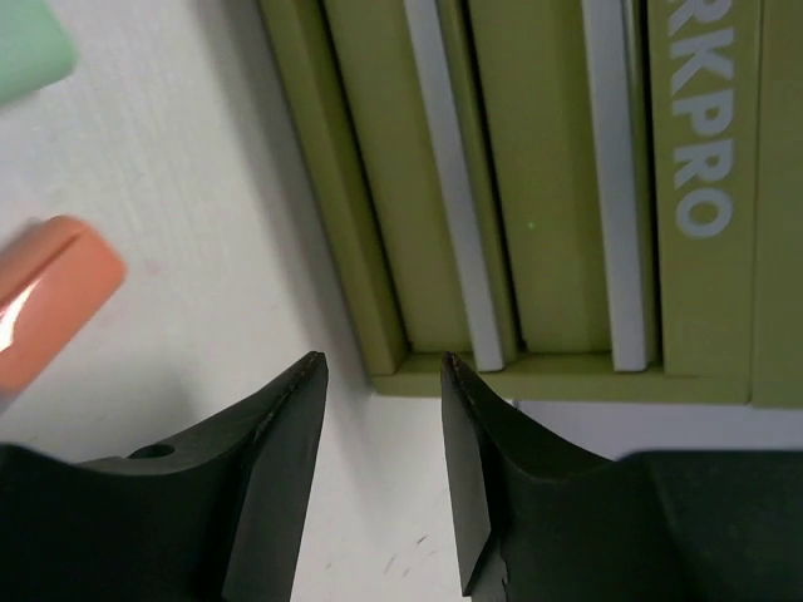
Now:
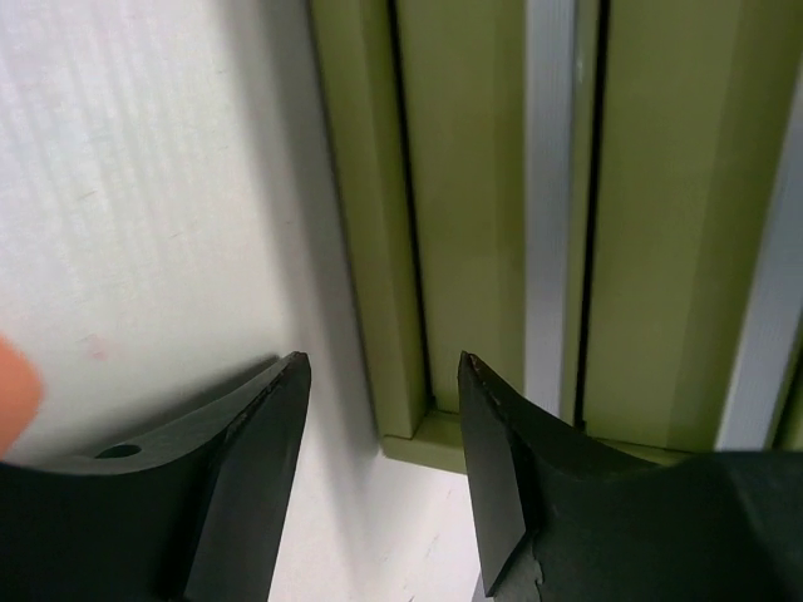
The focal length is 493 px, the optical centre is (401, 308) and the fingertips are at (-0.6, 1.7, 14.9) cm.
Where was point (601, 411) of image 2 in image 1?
[537, 331]
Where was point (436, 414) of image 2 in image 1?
[413, 358]
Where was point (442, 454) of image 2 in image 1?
[419, 383]
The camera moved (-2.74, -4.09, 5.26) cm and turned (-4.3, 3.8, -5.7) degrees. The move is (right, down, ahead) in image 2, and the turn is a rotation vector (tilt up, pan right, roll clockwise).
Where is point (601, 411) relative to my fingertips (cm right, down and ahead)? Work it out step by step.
Same point in image 1: (537, 331)
Lens distortion: small
Corrected for the turn = (537, 331) rotated by (4.3, -3.8, 5.7) degrees = (501, 306)
Parallax in y = 306 - 411 = -105 px
Pixels from centre = 306 - 308 = -2 px
Depth = (focal length × move down - pixels from centre × move ahead) / parallax = (493 × (-4.09) - (-2) × 5.26) / (-105) = (-2016.37 - (-10.52)) / (-105) = -2005.85 / (-105) = 19.1 cm
Right of the camera = (x - centre x) × depth / focal length = (601 - 401) × 19.1 / 493 = 7.7 cm
Down from the camera = (y - centre y) × depth / focal length = (411 - 308) × 19.1 / 493 = 4.0 cm
From the fingertips = (right, down, depth) - fingertips = (7.7, 4.0, 19.1) - (-0.6, 1.7, 14.9) = (8.3, 2.3, 4.2) cm
Is that point where the fingertips would close? no
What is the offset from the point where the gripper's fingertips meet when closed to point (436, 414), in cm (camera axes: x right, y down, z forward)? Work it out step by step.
Same point in image 1: (413, 358)
Lens distortion: small
Corrected for the turn = (413, 358) rotated by (4.3, -3.8, 5.7) degrees = (377, 320)
Parallax in y = 320 - 414 = -94 px
Pixels from centre = 320 - 308 = 12 px
Depth = (focal length × move down - pixels from centre × move ahead) / parallax = (493 × (-4.09) - 12 × 5.26) / (-94) = (-2016.37 - 63.12) / (-94) = -2079.49 / (-94) = 22.1 cm
Right of the camera = (x - centre x) × depth / focal length = (436 - 401) × 22.1 / 493 = 1.6 cm
Down from the camera = (y - centre y) × depth / focal length = (414 - 308) × 22.1 / 493 = 4.8 cm
From the fingertips = (right, down, depth) - fingertips = (1.6, 4.8, 22.1) - (-0.6, 1.7, 14.9) = (2.2, 3.1, 7.2) cm
Is that point where the fingertips would close? no
